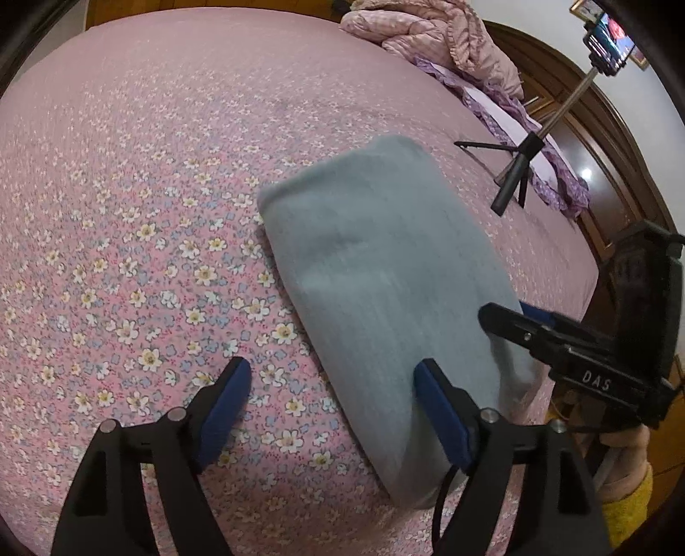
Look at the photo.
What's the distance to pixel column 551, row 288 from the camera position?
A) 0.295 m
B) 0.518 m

A

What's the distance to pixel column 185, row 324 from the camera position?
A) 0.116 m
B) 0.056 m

A

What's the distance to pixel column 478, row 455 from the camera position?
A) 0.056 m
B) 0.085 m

A

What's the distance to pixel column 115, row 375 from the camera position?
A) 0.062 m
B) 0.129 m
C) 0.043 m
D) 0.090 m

D

